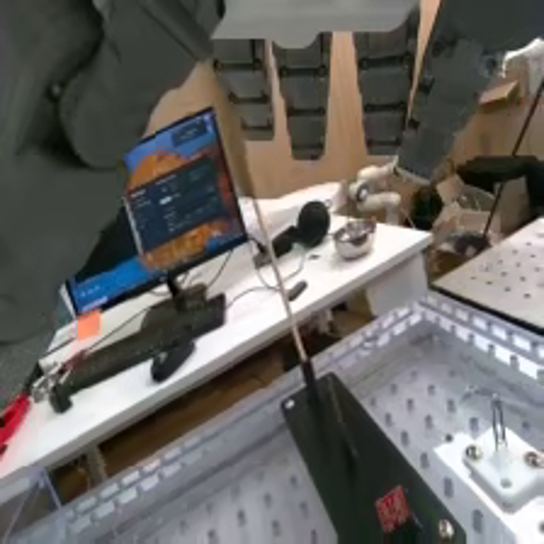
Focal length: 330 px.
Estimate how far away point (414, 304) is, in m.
0.452
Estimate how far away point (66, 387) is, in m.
0.819
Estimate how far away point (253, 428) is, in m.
0.370
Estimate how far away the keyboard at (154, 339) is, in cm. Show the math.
Real size: about 42.7 cm
Opposite edges: (67, 379), (224, 307)
Apparent size = sqrt((224 - 67)^2 + (379 - 307)^2) = 173 px
Distance = focal length * real size / apparent size = 330 * 42.7 / 173 = 81.5 cm
